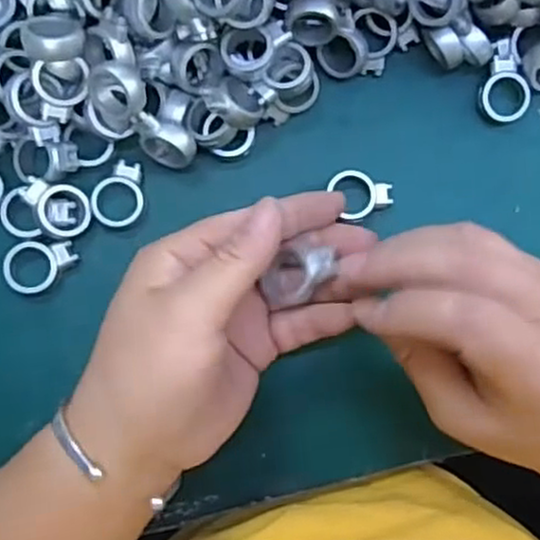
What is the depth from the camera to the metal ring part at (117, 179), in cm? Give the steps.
Opposite edges: (120, 159), (120, 228)
Actual size across the view ≈ 3.4 cm
Apparent size = 228 − 159 = 69 px
Focal length ≈ 700 px
Depth = focal length × actual size / apparent size = 700 × 3.4 / 69 = 34.5 cm
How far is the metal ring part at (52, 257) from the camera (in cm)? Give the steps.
Opposite edges: (3, 260), (78, 260)
Actual size across the view ≈ 3.7 cm
Apparent size = 78 − 3 = 75 px
Depth = focal length × actual size / apparent size = 700 × 3.7 / 75 = 34.5 cm
